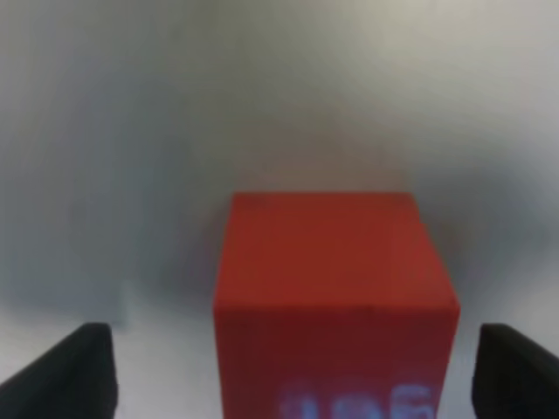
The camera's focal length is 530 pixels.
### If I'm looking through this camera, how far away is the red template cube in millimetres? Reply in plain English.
About 97 millimetres.

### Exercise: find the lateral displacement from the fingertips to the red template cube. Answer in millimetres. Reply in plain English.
6 millimetres right, more or less.

